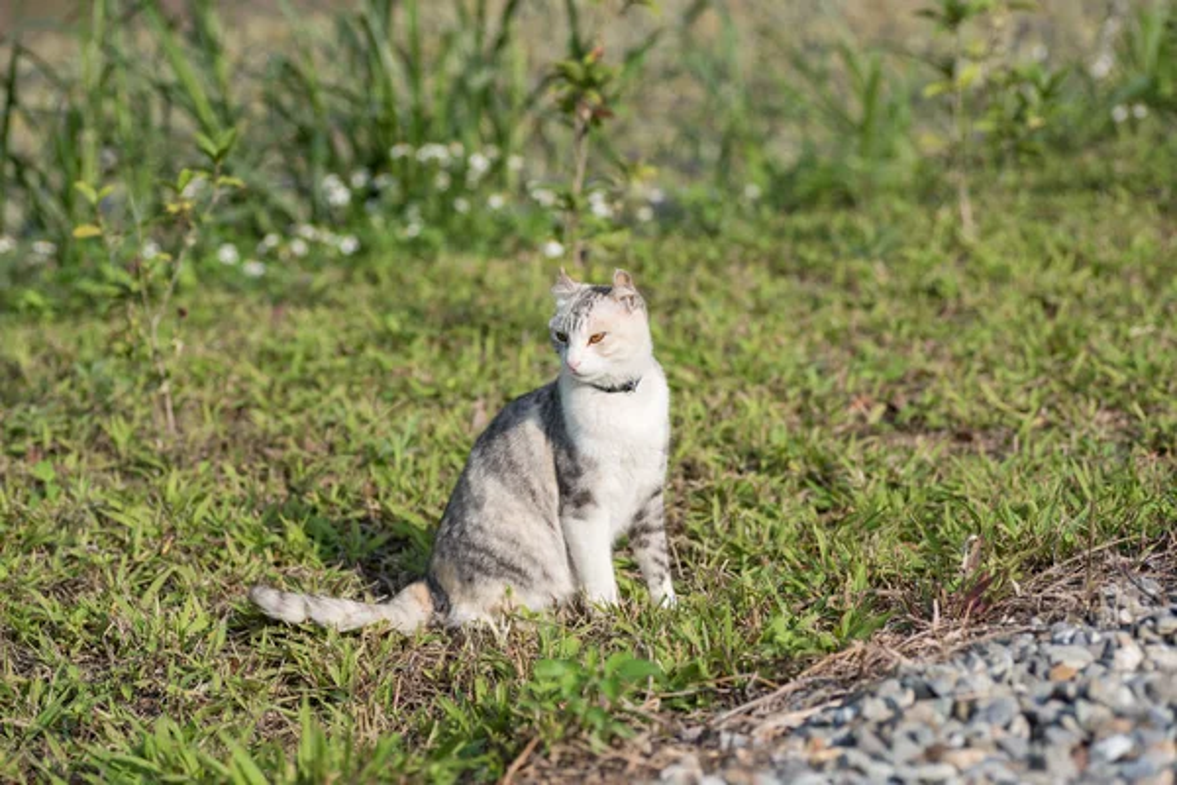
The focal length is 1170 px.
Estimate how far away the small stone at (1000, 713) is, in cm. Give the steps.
Edge pixels: (977, 712), (1019, 712)
Real size ≈ 8.3 cm
Apparent size = 1019 − 977 = 42 px
Depth = focal length × real size ÷ apparent size = 1170 × 8.3 ÷ 42 = 231.2 cm
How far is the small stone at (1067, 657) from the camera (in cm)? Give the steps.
Edge pixels: (1046, 651), (1093, 661)
Real size ≈ 10.2 cm
Apparent size = √((1093 − 1046)² + (661 − 651)²) = 48 px
Depth = focal length × real size ÷ apparent size = 1170 × 10.2 ÷ 48 = 248.6 cm
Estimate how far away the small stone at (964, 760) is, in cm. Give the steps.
Edge pixels: (941, 758), (986, 757)
Real size ≈ 8.6 cm
Apparent size = √((986 − 941)² + (758 − 757)²) = 45 px
Depth = focal length × real size ÷ apparent size = 1170 × 8.6 ÷ 45 = 223.6 cm
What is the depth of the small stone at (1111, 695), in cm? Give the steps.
Edge pixels: (1088, 682), (1136, 704)
Real size ≈ 10.2 cm
Apparent size = √((1136 − 1088)² + (704 − 682)²) = 53 px
Depth = focal length × real size ÷ apparent size = 1170 × 10.2 ÷ 53 = 225.2 cm
